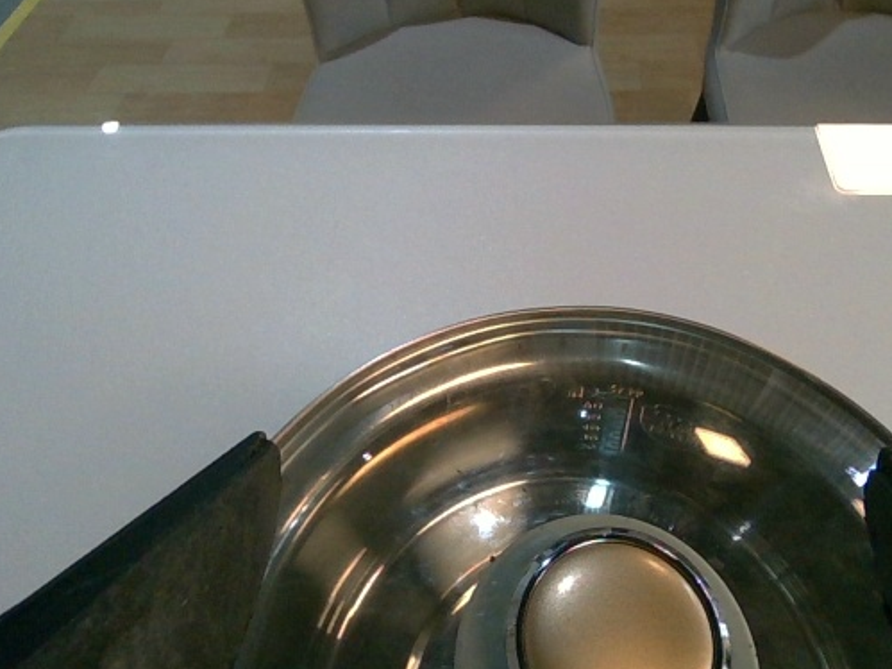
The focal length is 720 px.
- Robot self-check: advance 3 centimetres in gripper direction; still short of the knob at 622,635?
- No.
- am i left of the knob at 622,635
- Yes.
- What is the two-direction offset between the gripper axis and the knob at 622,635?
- 1.5 centimetres right, then 5.8 centimetres down.
